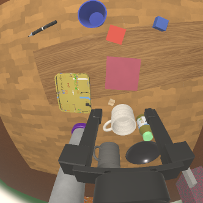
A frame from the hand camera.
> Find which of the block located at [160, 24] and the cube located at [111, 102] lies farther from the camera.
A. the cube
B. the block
A.
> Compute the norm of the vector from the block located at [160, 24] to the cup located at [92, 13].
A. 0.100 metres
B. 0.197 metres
B.
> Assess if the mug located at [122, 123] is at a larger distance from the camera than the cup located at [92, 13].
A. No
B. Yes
B.
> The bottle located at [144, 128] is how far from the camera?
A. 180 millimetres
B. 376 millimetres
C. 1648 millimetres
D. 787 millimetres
B.
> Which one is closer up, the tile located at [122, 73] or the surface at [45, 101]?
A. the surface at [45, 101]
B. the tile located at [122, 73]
B.
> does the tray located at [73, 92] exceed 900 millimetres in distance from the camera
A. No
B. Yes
A.
